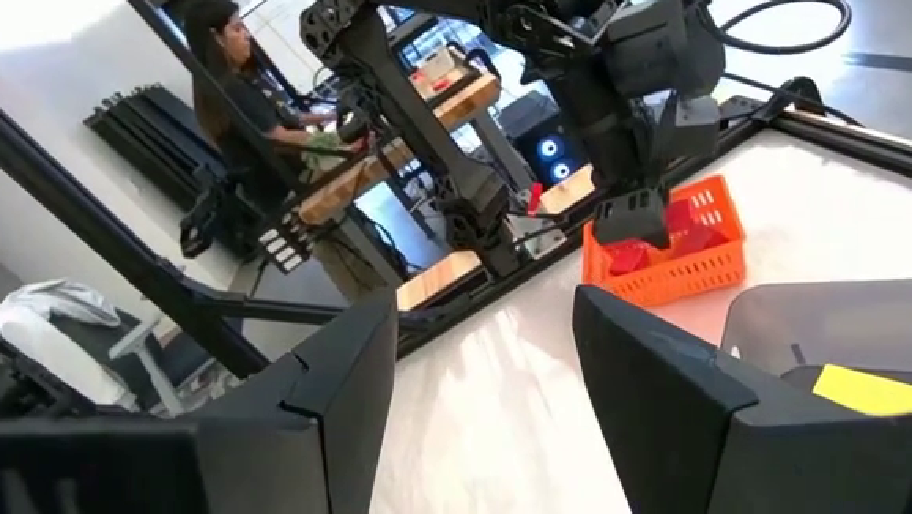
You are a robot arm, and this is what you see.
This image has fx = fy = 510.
Input: From what the wrist cam shows, up or down to be dead-on the yellow block at (867, 393)?
[1] up [2] down
Output: [2] down
Input: Would moving the gripper 30cm in its pointing direction leave it still before the yellow block at (867, 393)?
[1] Yes [2] No
Output: [2] No
Input: Does reaching the yellow block at (867, 393) mean moving the hand left or right?
[1] left [2] right
Output: [2] right
